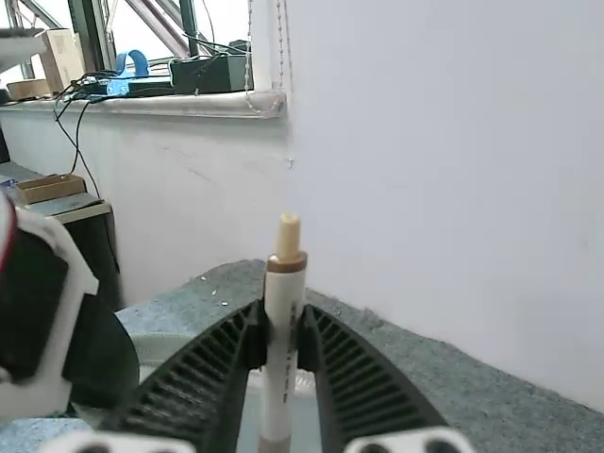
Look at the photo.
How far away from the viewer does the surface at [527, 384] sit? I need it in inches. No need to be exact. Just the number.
16
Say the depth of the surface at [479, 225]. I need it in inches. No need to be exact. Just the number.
16
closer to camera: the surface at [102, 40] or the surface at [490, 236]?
surface at [490, 236]
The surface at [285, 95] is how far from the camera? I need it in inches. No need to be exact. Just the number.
22
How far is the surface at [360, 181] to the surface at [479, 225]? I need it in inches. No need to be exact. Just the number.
6
